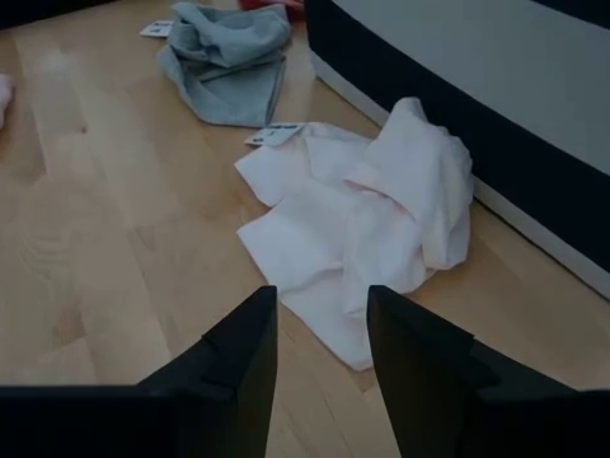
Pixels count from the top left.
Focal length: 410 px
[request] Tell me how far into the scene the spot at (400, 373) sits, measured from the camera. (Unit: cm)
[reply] 8.3
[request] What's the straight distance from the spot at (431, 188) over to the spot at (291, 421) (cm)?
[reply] 14.8
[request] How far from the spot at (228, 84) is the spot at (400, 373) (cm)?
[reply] 35.5
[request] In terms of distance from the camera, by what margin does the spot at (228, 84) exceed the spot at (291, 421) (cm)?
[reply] 16.7
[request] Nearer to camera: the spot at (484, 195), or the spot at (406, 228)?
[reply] spot at (406, 228)
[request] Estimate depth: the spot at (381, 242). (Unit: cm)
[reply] 23.4
